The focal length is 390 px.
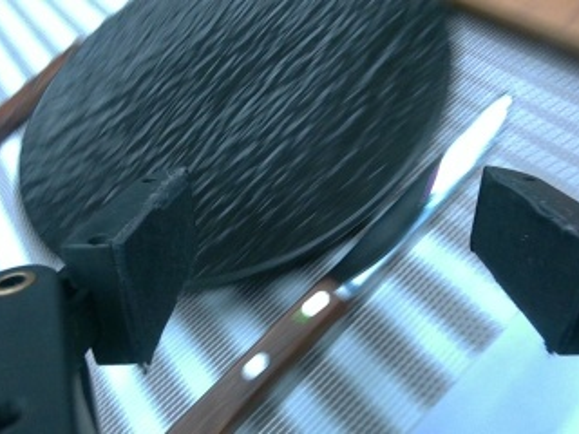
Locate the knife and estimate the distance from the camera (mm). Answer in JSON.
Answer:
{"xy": [357, 279], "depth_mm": 136}

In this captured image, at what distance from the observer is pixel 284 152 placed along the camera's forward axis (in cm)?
16.5

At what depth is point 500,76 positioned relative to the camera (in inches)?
6.41

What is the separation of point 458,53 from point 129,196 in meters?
0.16

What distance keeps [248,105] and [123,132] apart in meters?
0.06

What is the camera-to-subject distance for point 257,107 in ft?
0.60

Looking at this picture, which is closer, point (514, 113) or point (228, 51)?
point (514, 113)

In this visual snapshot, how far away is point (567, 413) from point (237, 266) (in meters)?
0.11

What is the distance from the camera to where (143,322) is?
0.258ft

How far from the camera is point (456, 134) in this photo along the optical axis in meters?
0.16

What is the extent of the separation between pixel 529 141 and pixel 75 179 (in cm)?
19.5

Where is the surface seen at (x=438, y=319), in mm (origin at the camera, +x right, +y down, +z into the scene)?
(49, 34, 126)

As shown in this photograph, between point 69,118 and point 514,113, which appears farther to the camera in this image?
point 69,118

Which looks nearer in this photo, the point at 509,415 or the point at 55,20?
the point at 509,415

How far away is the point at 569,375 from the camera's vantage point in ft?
0.35

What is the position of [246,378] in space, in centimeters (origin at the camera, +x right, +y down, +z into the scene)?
(-1.4, 5.4, 13.0)

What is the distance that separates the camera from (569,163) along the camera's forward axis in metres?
0.14

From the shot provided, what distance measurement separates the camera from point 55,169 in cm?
19.0
